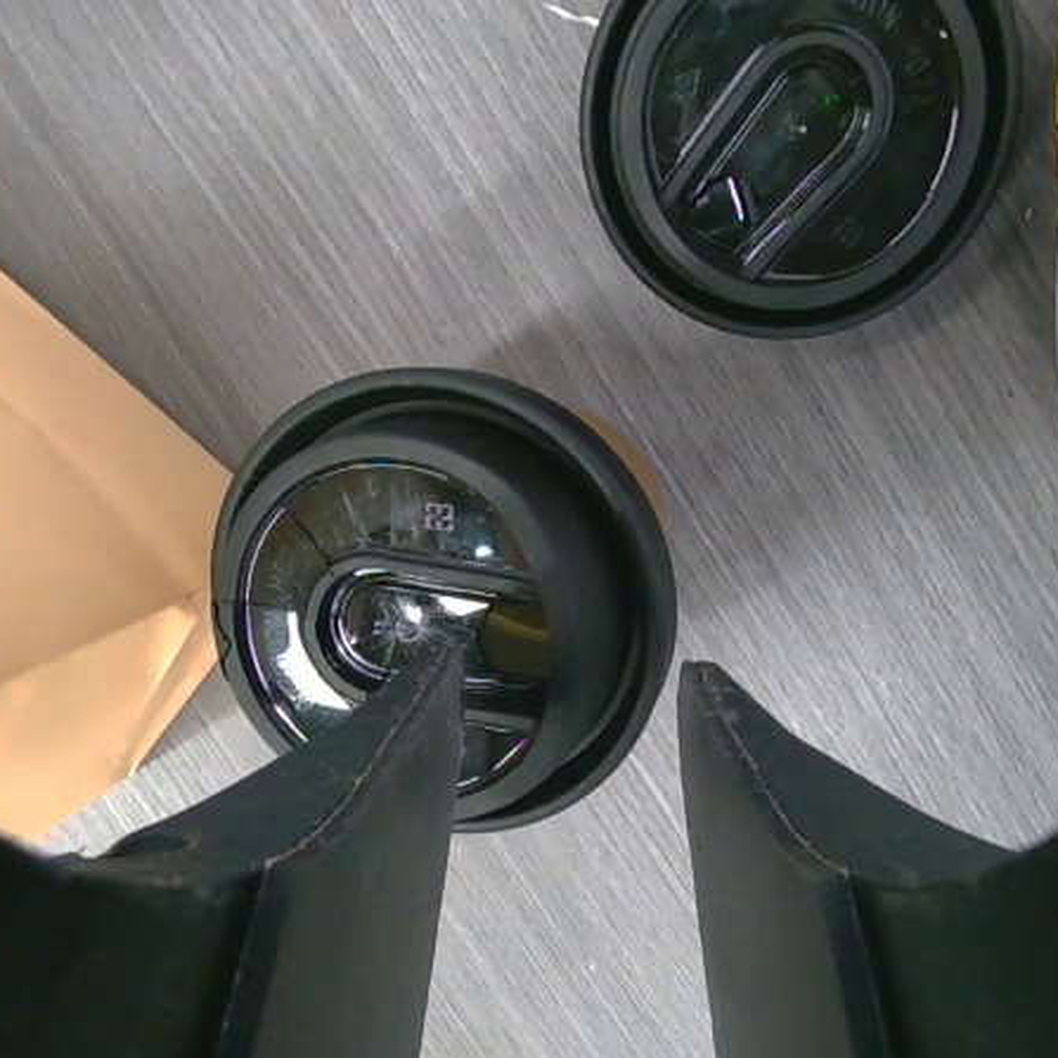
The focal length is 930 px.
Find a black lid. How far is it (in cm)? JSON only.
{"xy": [794, 155], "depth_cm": 18.3}
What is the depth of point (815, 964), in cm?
6.3
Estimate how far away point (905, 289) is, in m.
0.199
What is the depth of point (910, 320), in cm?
22.4
